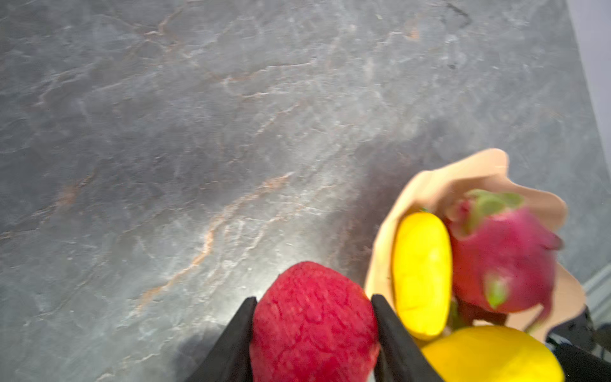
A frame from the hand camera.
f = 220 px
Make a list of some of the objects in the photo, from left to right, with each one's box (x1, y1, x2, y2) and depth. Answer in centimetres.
beige fruit bowl: [364, 149, 586, 342], 21.9 cm
yellow fruit: [392, 212, 452, 340], 18.8 cm
pink dragon fruit: [446, 189, 562, 331], 17.3 cm

